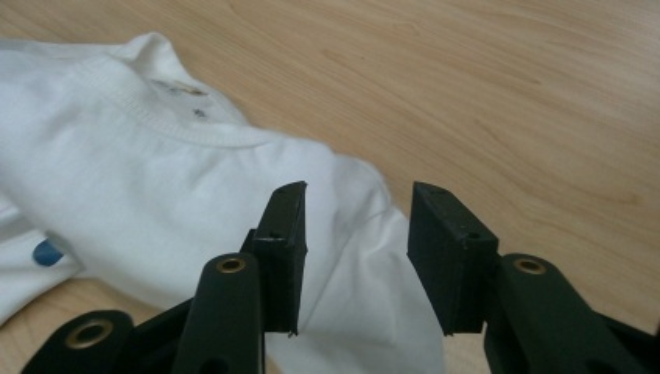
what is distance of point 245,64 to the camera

23.7 cm

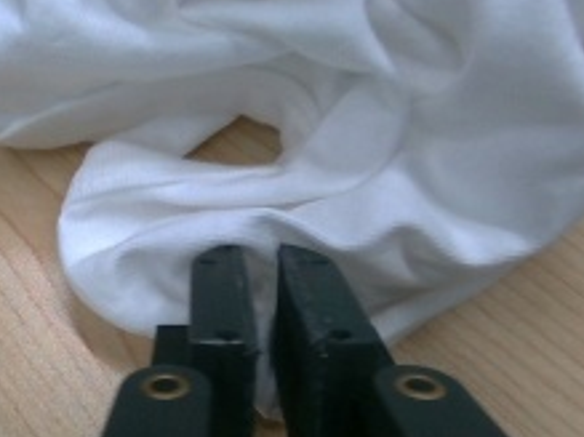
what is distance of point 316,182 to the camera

10.0 cm

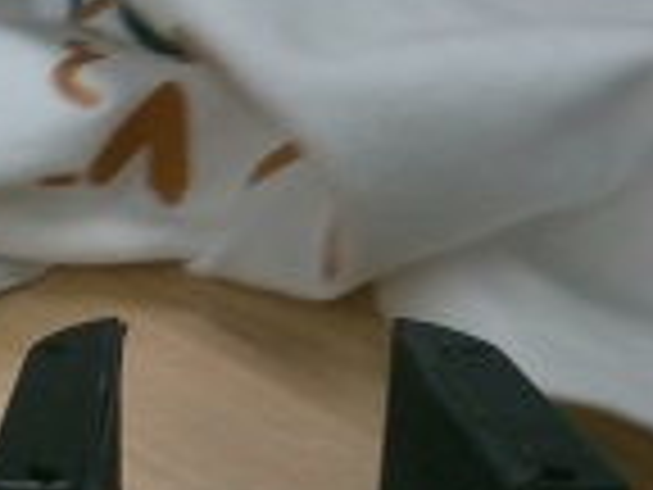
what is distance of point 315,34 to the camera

11.4 cm

